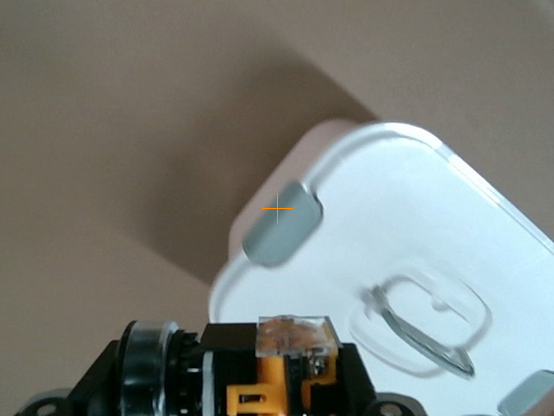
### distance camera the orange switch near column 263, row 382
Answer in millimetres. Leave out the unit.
132

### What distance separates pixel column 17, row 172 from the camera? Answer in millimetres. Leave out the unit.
440

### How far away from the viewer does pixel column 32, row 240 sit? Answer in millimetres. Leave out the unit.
469

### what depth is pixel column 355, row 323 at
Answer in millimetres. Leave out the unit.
386

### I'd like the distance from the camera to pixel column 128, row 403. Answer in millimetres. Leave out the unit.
132

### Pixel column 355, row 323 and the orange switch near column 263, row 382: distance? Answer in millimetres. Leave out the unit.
268

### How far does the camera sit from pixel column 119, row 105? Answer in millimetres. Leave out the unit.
432

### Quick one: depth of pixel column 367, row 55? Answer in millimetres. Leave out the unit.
451

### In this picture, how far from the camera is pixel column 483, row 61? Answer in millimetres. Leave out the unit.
471

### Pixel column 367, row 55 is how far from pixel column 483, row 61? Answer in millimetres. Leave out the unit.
122

